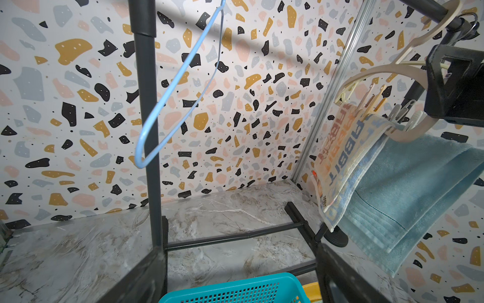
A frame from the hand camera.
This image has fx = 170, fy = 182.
### Work out how far left or right the light-blue towel located at (419, 175) is from the claw.
A: left 12.5 inches B: right 12.5 inches
B

